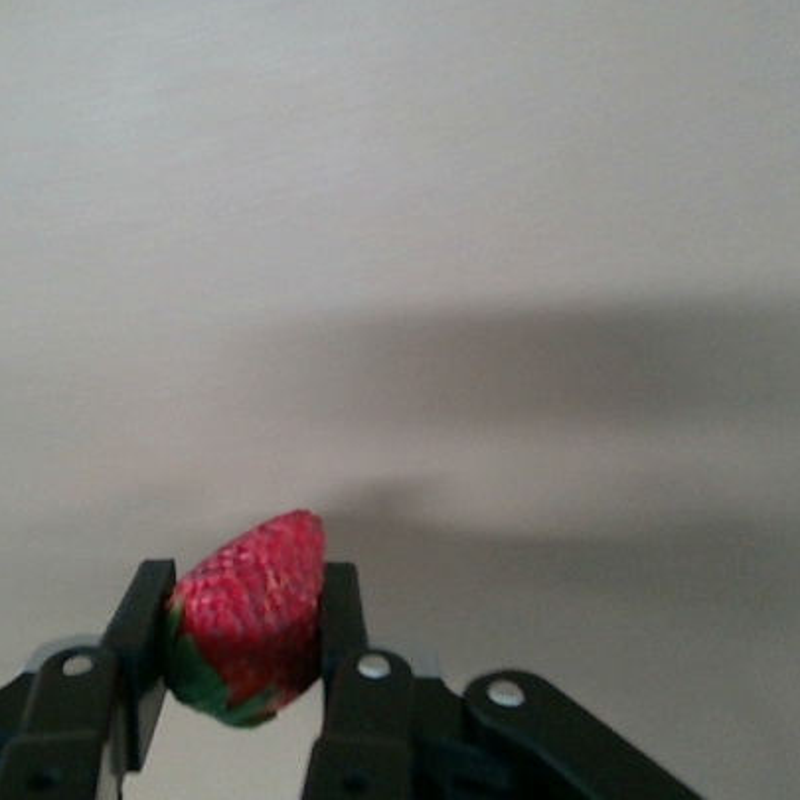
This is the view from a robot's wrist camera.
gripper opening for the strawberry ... 2.6 centimetres
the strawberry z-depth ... 13.0 centimetres
